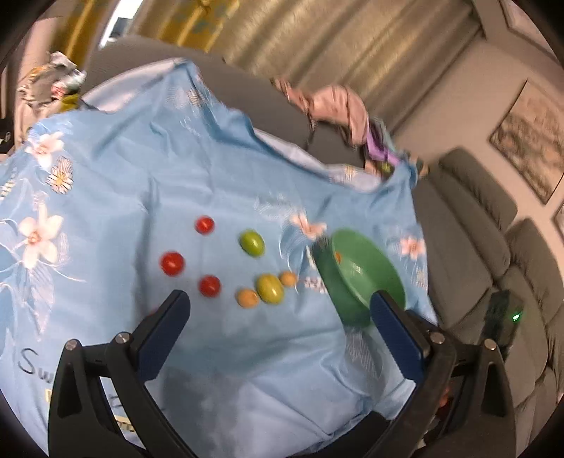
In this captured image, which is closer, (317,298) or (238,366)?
(238,366)

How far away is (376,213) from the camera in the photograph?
2.679 feet

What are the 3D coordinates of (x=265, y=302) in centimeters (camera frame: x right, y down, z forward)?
(-2.5, 10.5, 30.3)

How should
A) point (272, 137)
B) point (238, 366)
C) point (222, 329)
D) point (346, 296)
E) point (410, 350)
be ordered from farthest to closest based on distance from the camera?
point (272, 137) → point (346, 296) → point (222, 329) → point (238, 366) → point (410, 350)

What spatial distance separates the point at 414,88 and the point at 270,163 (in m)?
1.329

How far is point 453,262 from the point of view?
709 millimetres

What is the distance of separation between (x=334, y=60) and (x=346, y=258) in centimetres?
107.0

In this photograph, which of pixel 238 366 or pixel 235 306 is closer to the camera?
pixel 238 366

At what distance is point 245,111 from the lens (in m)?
0.543

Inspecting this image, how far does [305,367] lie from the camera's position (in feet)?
0.823

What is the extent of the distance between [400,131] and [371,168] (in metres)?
0.873

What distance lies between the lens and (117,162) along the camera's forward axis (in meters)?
0.266

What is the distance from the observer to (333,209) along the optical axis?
2.029ft

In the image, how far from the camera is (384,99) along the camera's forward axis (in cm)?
113.3

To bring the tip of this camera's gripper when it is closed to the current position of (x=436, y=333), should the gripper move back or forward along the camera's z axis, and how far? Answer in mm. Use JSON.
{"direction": "back", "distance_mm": 67}

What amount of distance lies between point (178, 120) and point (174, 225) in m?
0.338

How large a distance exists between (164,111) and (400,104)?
1484mm

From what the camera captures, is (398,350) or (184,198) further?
(184,198)

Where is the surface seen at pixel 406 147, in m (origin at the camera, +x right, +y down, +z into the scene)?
(0.895, -0.602, 1.301)

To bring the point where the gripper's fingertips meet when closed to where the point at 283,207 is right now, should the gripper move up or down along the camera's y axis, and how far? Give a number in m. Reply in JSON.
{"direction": "up", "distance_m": 0.081}

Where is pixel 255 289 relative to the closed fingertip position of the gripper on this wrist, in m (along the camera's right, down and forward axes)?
(-0.040, 0.053, 0.179)

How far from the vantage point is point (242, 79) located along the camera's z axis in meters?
0.521

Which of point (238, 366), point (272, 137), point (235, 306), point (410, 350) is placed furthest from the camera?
point (272, 137)

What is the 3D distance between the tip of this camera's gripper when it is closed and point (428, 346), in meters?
0.091

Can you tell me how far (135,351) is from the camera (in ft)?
0.176

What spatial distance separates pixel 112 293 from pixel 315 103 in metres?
0.747

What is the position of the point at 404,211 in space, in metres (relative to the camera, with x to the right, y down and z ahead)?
(0.523, -0.080, 0.822)
